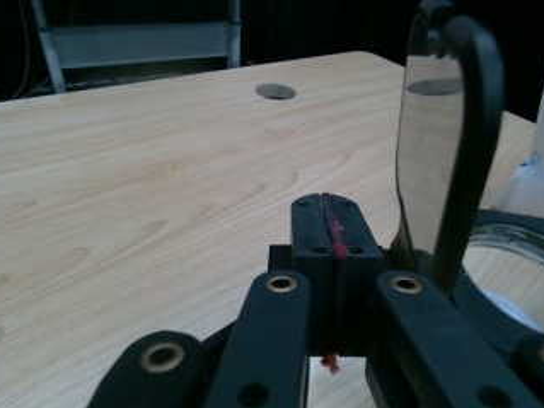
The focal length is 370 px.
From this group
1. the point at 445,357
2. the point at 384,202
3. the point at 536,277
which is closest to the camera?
the point at 445,357

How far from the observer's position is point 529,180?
0.875ft

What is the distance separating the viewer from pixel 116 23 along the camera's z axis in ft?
4.730

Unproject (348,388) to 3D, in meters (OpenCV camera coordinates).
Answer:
(0.037, 0.090, 0.178)

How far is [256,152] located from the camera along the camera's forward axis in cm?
33.7

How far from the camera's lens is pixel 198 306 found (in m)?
0.208

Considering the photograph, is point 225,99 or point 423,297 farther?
point 225,99

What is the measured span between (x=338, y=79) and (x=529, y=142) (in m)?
0.245

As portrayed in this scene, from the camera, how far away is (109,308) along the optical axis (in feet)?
0.663

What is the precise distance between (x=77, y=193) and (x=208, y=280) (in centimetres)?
12.7

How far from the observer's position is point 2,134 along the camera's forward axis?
0.324 metres

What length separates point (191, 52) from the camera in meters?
1.615

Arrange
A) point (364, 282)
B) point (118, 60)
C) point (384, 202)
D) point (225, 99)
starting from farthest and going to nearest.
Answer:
point (118, 60) → point (225, 99) → point (384, 202) → point (364, 282)

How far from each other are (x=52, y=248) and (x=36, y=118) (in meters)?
0.179

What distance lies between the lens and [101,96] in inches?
15.58

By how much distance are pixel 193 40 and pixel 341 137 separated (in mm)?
1426

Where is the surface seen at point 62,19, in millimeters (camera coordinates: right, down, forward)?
(-752, -662, 1350)

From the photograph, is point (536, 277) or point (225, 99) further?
point (225, 99)

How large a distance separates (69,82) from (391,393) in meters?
1.693

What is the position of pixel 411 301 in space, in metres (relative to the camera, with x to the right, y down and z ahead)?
(0.025, 0.017, 0.065)

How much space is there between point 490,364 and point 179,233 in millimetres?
220

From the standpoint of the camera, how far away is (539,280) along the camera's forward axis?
6.09 inches
